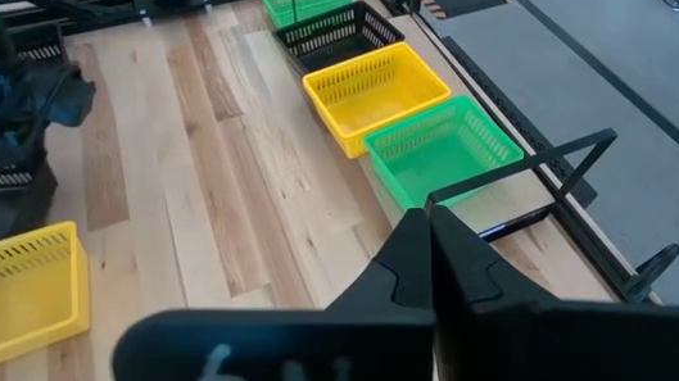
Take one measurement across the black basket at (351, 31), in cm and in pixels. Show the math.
Actual size ≈ 16.4 cm
Edge pixels: (290, 52), (384, 19)
Apparent size = sqrt((384 - 290)^2 + (52 - 19)^2) = 100 px
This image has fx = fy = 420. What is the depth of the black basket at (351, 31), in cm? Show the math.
Distance = focal length * actual size / apparent size = 420 * 16.4 / 100 = 68.9 cm
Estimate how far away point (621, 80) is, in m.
2.024
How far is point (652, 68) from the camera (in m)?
2.096
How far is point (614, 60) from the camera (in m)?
2.113
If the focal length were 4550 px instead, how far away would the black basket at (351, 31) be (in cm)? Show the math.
Distance = focal length * actual size / apparent size = 4550 * 16.4 / 100 = 746.2 cm
